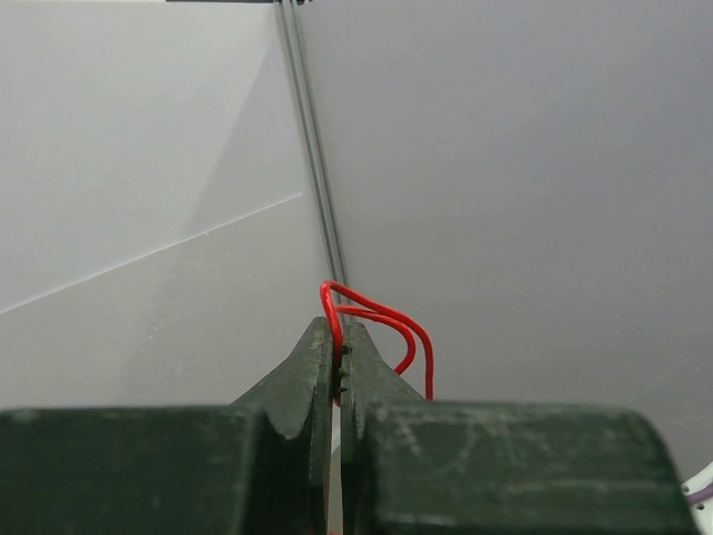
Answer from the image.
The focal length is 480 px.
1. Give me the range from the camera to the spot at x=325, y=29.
about 90.9 cm
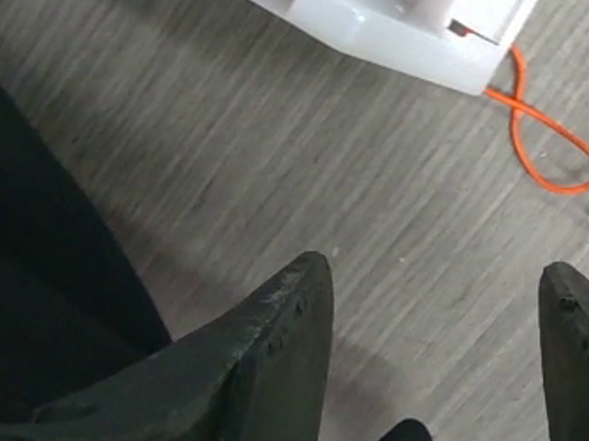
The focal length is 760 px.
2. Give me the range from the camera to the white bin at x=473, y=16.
about 18.1 cm
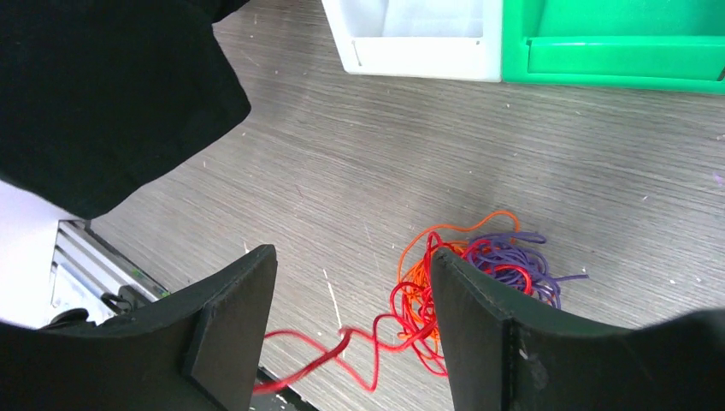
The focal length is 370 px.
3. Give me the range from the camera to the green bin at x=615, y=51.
about 19.3 cm
